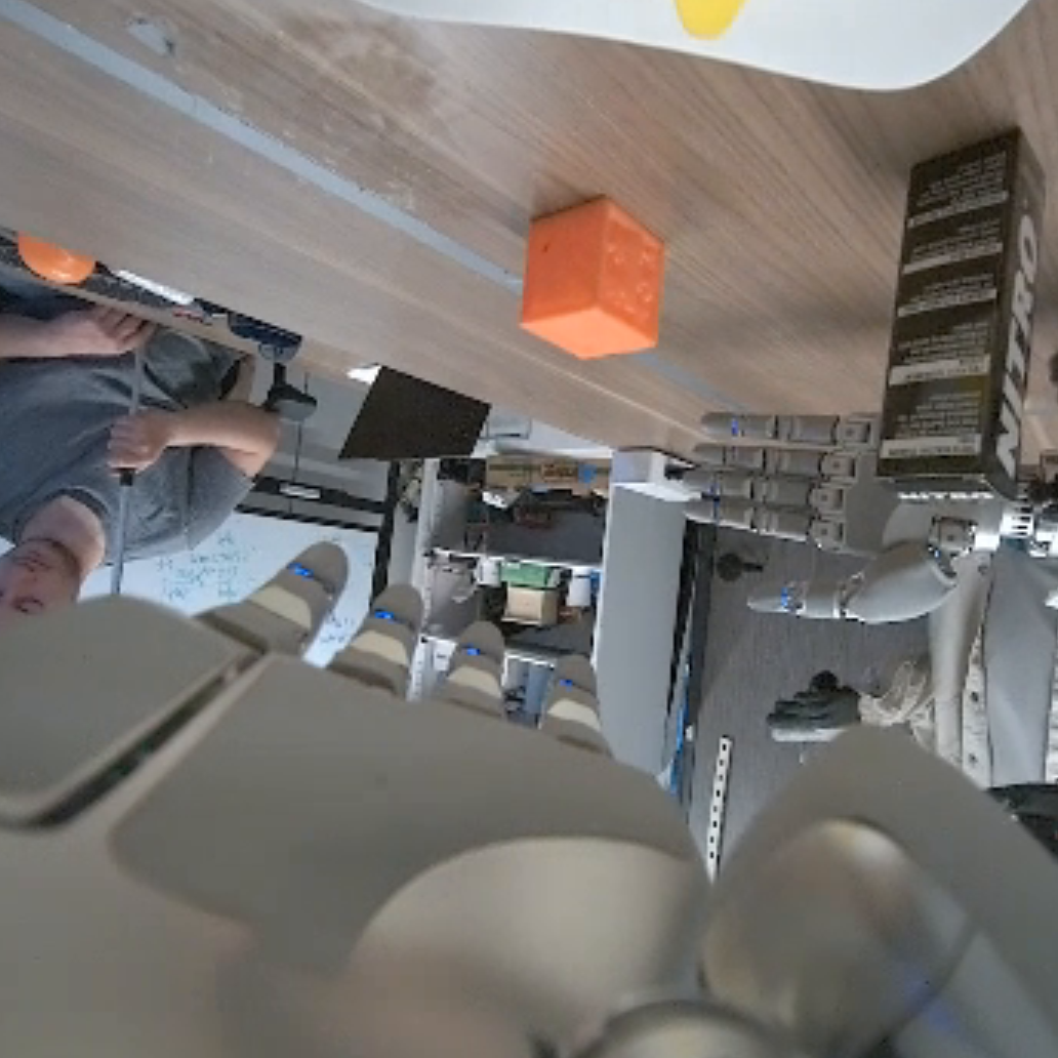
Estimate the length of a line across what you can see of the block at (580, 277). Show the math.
Real size: about 7.4 cm
Opposite edges: (524, 273), (662, 283)
Apparent size = sqrt((662 - 524)^2 + (283 - 273)^2) = 138 px
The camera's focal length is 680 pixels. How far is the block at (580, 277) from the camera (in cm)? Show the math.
Depth = focal length * real size / apparent size = 680 * 7.4 / 138 = 36.5 cm
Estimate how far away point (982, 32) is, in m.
0.190
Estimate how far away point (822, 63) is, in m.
0.208
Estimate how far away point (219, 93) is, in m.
0.294
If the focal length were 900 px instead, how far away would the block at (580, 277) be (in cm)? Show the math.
Depth = focal length * real size / apparent size = 900 * 7.4 / 138 = 48.3 cm
